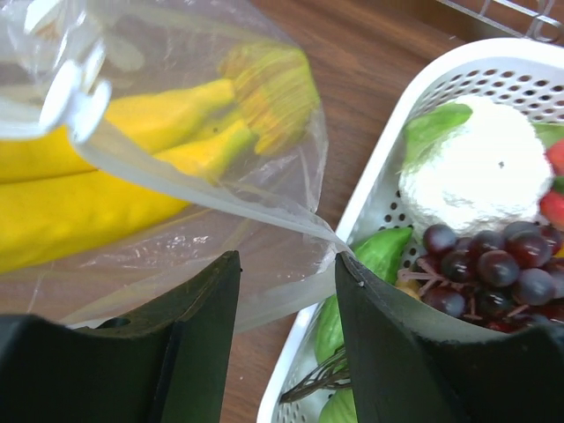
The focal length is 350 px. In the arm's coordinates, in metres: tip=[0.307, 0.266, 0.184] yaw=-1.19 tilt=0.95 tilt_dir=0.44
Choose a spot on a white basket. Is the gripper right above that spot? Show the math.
White basket: at (520, 72)
Going straight down, the gripper lands at: (304, 248)
Error right in the image ≈ 0.153 m
Error up in the image ≈ 0.122 m
Image right, in the arm's axes = (cos(yaw), sin(yaw)) = (cos(-1.19), sin(-1.19)) = (0.372, -0.928)
Image up, in the arm's axes = (-sin(yaw), cos(yaw)) = (0.928, 0.372)
Move = error right × image right + error up × image up = 0.153 × (0.372, -0.928) + 0.122 × (0.928, 0.372) = (0.170, -0.097) m
Goal = tip + move = (0.307, 0.266) + (0.170, -0.097) = (0.477, 0.169) m
Length of the move = √(0.170² + (-0.097)²) = 0.196 m
Lined up (within 0.02 m)? 0.196 ≥ 0.02, so no
